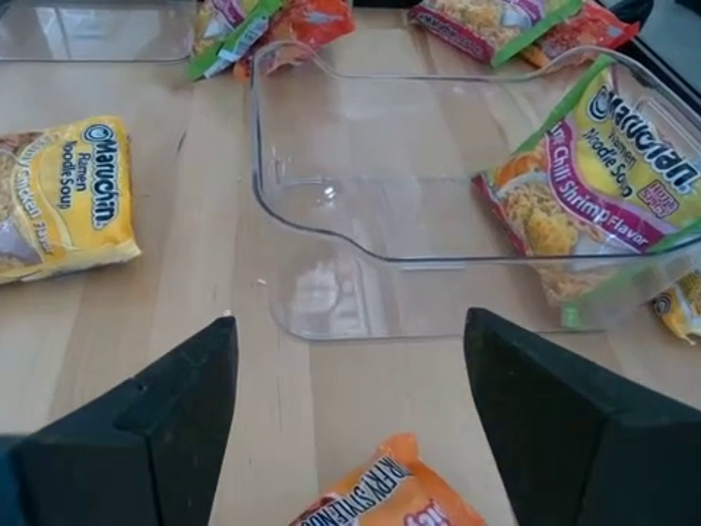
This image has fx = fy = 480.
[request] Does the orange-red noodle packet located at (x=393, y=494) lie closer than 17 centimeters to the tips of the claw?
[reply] yes
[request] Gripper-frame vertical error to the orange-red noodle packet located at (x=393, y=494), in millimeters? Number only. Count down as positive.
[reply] 102
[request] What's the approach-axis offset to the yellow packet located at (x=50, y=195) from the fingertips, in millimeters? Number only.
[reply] 196
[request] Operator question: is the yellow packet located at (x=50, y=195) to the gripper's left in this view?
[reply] yes
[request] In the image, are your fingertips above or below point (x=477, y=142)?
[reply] below
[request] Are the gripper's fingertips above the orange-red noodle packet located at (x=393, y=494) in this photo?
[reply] yes
